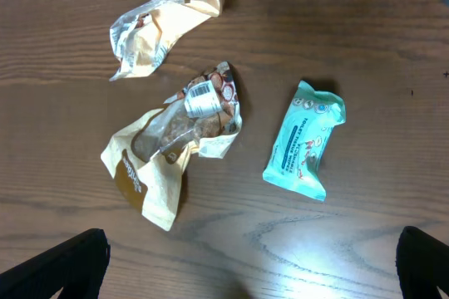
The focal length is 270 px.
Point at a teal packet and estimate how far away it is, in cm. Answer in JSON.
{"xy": [315, 113], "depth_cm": 27.9}
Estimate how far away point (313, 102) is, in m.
0.29
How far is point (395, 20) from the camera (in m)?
0.30
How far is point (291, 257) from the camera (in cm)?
33.6
